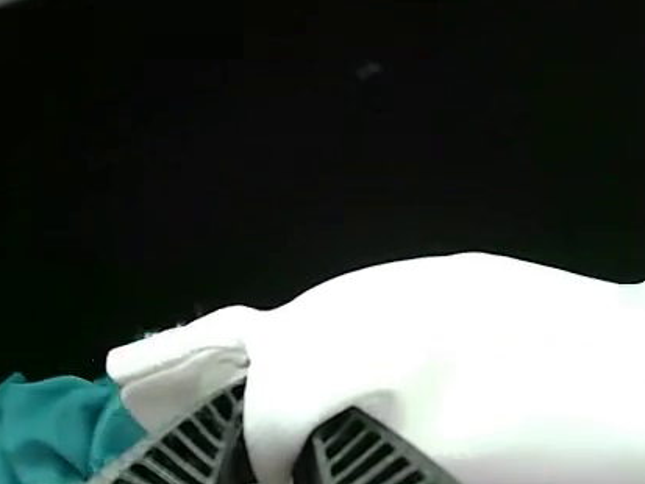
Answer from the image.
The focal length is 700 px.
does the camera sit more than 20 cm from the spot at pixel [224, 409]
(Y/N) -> N
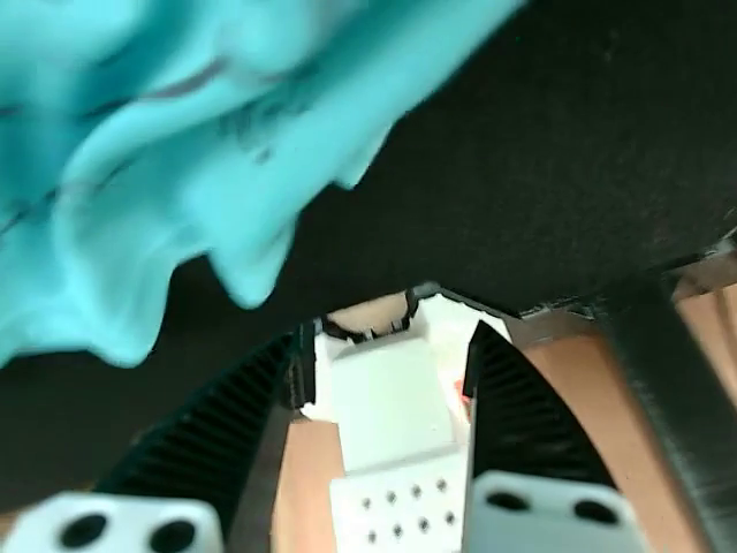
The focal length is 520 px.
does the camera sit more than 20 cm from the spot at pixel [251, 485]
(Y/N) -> N
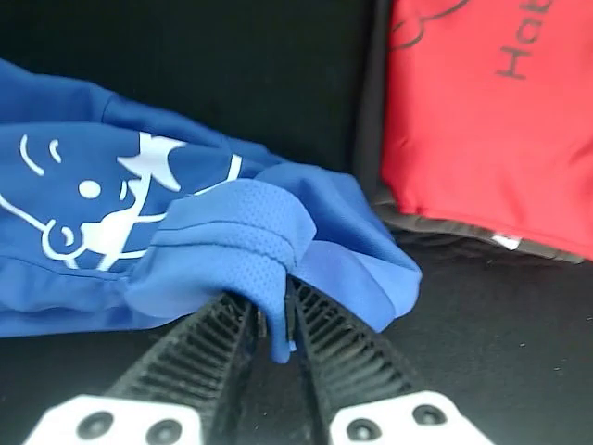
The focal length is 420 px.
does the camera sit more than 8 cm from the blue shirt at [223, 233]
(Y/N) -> Y
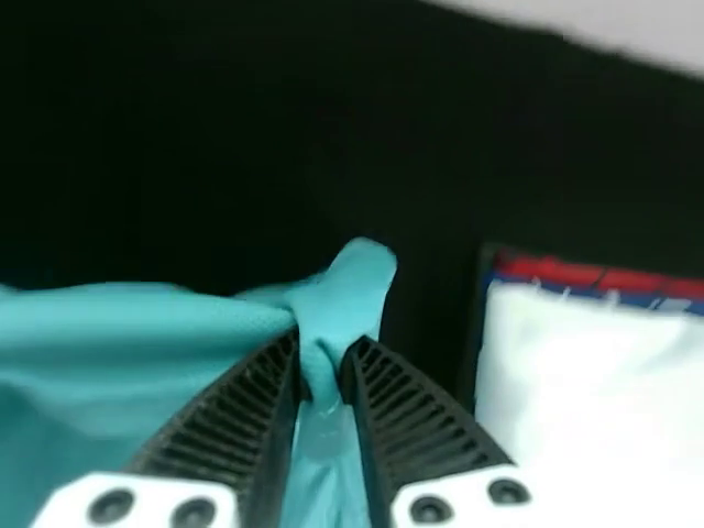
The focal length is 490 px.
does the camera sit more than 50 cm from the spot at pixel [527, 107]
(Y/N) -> N
